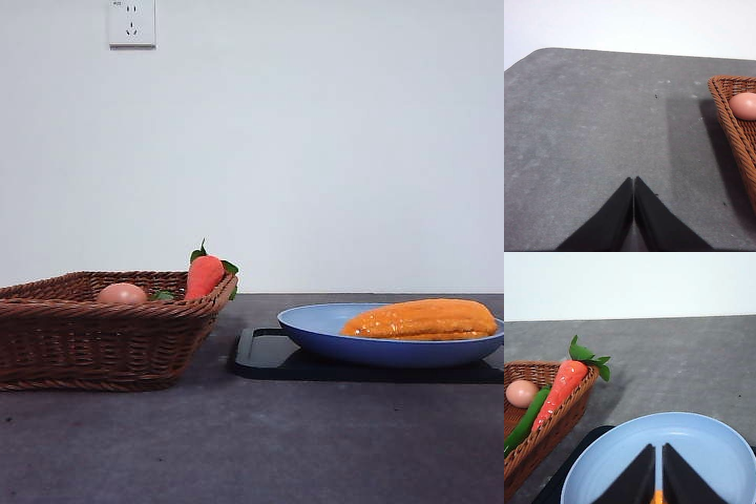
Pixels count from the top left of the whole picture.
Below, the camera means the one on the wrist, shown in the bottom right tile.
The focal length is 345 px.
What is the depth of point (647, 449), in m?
0.114
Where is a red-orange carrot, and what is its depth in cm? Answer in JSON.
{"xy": [561, 383], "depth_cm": 47.6}
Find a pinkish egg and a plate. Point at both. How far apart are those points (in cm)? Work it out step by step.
Pinkish egg: at (521, 393), depth ≈ 52.3 cm
Plate: at (713, 453), depth ≈ 38.2 cm
Difference across the image ≈ 27.1 cm
Depth difference = 52.3 − 38.2 = 14.1 cm
Total distance = √(difference across the image² + depth difference²) = √(27.1² + 14.1²) = 30.5 cm
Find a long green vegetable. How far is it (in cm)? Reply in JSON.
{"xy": [512, 437], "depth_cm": 44.2}
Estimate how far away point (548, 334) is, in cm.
83.5
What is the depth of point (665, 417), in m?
0.427
